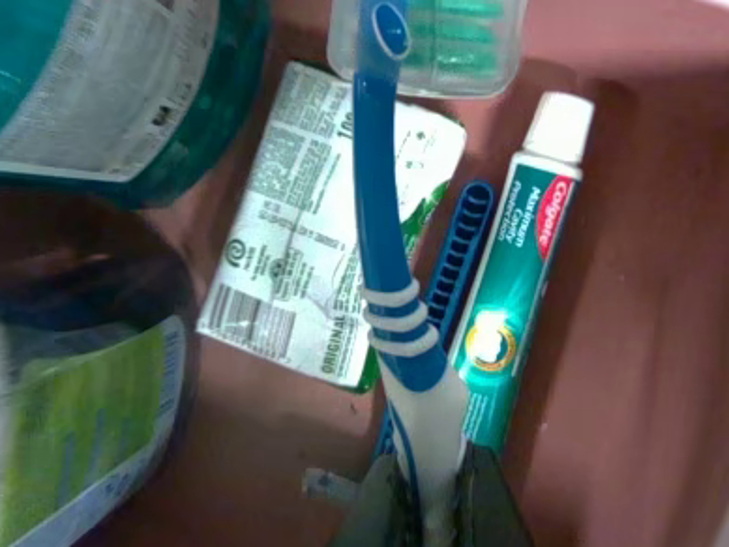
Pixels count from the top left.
Q: Say how far point (212, 311) is from point (623, 512). Measure in millimetres. Just the number.
A: 135
Q: In terms of distance to the camera, which is greater: point (506, 542) or point (596, 471)?
A: point (596, 471)
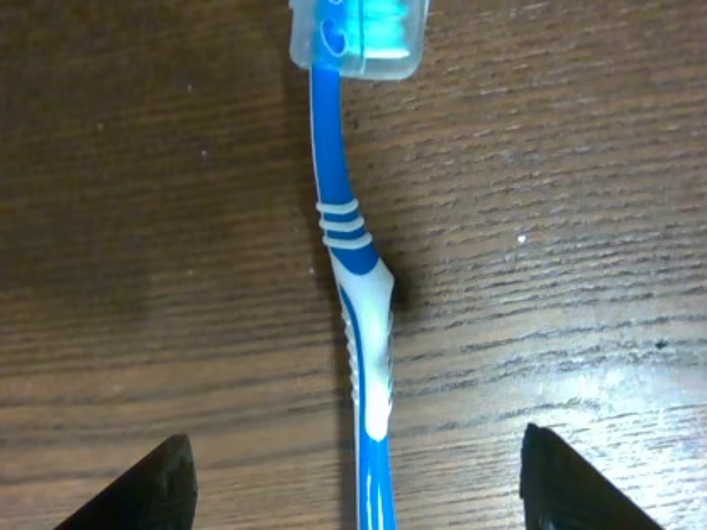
Q: Say how far point (73, 122) is from point (706, 425). Measure in millimetres. Just the number.
A: 158
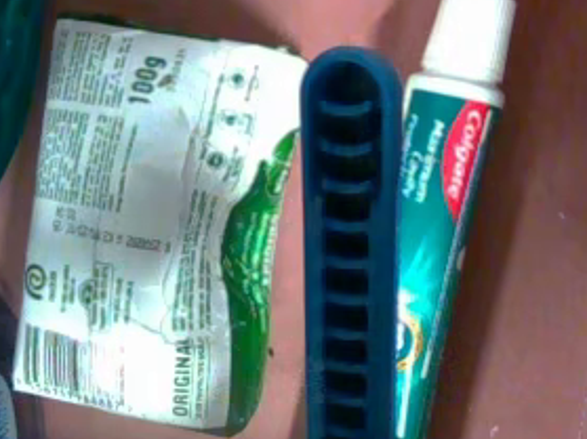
Q: Say how far point (499, 246) is from point (104, 194). Measure in millimetres. Just the number.
A: 93
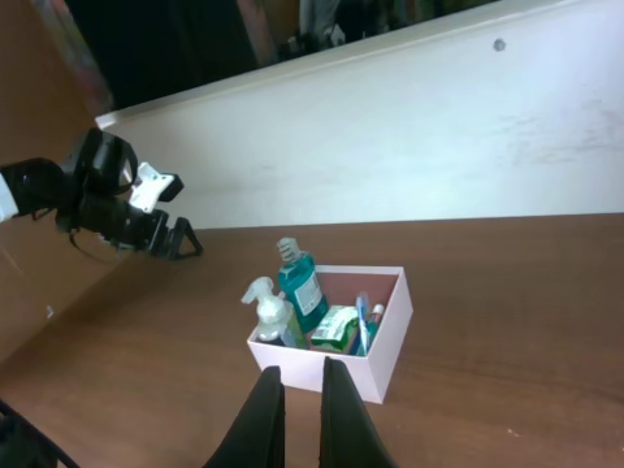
Q: Say how far point (560, 72) is from point (612, 94). Measure in millimetres. Just the number.
A: 85
